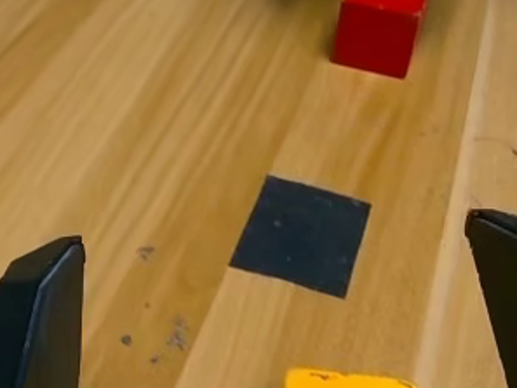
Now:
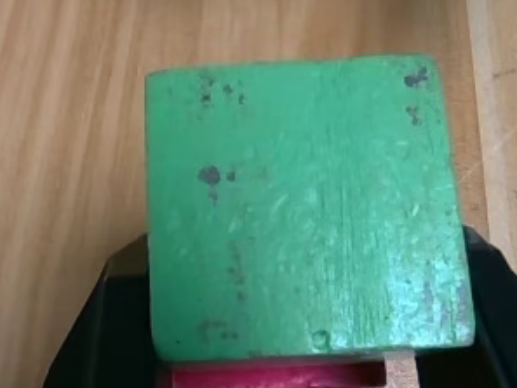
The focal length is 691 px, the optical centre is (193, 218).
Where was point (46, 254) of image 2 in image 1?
[192, 170]
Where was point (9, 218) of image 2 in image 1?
[177, 151]
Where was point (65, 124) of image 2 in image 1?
[218, 117]
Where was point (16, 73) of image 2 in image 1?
[198, 91]
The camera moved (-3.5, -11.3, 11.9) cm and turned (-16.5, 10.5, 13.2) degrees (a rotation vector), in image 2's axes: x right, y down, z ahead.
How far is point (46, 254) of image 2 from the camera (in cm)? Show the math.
In image 1: (192, 170)
Lens distortion: small
With the camera's turn undone = (192, 170) rotated by (16.5, -10.5, -13.2) degrees = (24, -25)
Parallax in y = -25 - 254 = -279 px
Pixels from centre = -25 - 218 = -243 px
Depth = (focal length * move down - pixels from centre * move ahead) / parallax = (691 * (-11.3) - (-243) * 11.9) / (-279) = (-7808.3 - (-2891.7)) / (-279) = -4916.6 / (-279) = 17.6 cm
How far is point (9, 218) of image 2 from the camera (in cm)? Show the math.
In image 1: (177, 151)
Lens distortion: small
With the camera's turn undone = (177, 151) rotated by (16.5, -10.5, -13.2) degrees = (2, -43)
Parallax in y = -43 - 218 = -261 px
Pixels from centre = -43 - 218 = -261 px
Depth = (focal length * move down - pixels from centre * move ahead) / parallax = (691 * (-11.3) - (-261) * 11.9) / (-261) = (-7808.3 - (-3105.9)) / (-261) = -4702.4 / (-261) = 18.0 cm
